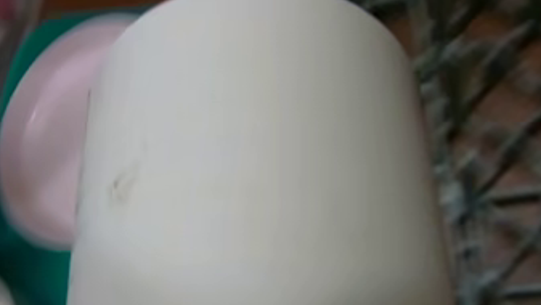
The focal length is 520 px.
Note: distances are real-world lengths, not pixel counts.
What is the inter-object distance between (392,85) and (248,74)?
2.6cm

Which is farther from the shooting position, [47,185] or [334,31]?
[47,185]

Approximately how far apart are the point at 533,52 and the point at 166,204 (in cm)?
30.8

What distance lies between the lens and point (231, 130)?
73mm

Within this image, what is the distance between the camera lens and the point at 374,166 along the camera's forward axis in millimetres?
76

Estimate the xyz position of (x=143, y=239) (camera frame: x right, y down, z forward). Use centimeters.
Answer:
(-1.7, 1.2, 6.8)

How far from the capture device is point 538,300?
0.895 ft

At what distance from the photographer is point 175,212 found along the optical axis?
6.8 centimetres

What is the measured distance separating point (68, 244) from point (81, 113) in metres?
0.116

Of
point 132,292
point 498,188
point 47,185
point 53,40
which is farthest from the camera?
point 53,40

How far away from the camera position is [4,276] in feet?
1.376

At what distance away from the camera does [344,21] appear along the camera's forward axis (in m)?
0.089

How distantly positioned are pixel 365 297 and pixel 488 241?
255 mm

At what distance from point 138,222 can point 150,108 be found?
0.059 feet

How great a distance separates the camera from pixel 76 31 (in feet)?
1.456

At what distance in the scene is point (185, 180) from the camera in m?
0.070

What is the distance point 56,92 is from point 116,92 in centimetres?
40.2

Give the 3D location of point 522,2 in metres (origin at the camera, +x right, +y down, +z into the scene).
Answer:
(0.153, -0.090, 0.327)

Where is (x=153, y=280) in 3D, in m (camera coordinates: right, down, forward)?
(-0.015, 0.016, 0.065)

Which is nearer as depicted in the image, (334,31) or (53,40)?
(334,31)

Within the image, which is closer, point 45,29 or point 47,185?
point 47,185

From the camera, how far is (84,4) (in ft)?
1.598

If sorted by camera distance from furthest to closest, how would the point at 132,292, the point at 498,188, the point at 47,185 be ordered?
the point at 47,185 → the point at 498,188 → the point at 132,292
